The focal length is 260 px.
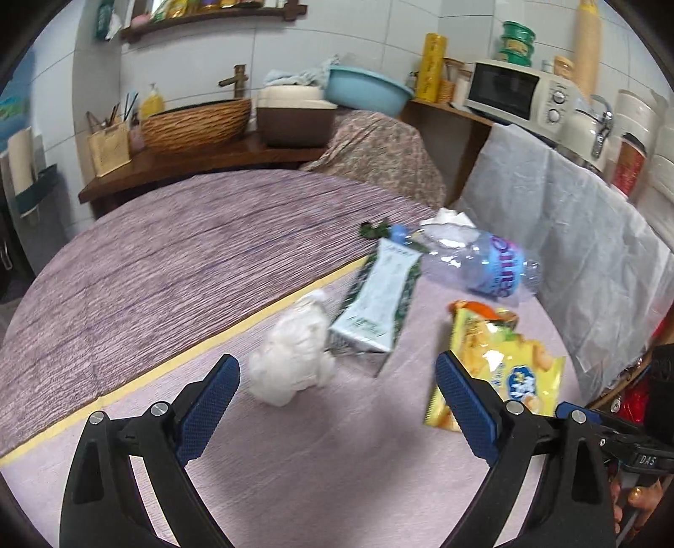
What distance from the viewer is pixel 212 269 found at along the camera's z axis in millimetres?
259

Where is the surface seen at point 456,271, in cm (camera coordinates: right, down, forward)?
(13.5, -1.2, 27.5)

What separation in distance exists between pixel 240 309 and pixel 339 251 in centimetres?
13.9

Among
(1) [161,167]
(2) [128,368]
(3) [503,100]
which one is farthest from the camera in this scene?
(3) [503,100]

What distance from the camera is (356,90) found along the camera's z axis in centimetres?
67.7

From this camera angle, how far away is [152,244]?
0.277 meters

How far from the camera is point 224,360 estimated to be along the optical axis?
97 millimetres

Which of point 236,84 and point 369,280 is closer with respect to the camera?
point 369,280

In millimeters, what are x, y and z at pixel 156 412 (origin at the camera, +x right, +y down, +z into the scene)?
(-57, 41, 58)

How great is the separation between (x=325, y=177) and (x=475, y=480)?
51.5 cm

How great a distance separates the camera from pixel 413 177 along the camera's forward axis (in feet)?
2.783

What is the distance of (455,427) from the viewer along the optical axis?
6.35 inches

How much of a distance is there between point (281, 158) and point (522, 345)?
700 mm

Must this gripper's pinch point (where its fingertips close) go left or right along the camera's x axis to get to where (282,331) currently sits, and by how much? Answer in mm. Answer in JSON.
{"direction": "left", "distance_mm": 38}

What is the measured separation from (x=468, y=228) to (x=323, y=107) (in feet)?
1.833

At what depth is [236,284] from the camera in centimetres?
24.8

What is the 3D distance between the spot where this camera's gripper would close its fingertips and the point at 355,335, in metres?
0.040

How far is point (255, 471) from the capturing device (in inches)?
5.08

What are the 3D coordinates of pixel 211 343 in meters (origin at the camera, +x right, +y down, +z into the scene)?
(-0.108, 0.052, 0.195)

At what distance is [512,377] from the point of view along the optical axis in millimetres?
169

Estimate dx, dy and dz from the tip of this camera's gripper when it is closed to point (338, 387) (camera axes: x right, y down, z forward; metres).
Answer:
(0.000, 0.045, 0.055)

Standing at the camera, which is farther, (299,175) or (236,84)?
(236,84)

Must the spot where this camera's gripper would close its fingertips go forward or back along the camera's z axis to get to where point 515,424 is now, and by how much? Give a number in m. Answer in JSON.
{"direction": "back", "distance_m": 0.076}

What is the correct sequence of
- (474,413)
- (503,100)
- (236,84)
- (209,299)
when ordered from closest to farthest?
(474,413) < (209,299) < (503,100) < (236,84)

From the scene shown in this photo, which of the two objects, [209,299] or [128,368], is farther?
[209,299]

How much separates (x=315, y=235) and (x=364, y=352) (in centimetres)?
19.3

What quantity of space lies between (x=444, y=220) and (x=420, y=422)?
0.285m
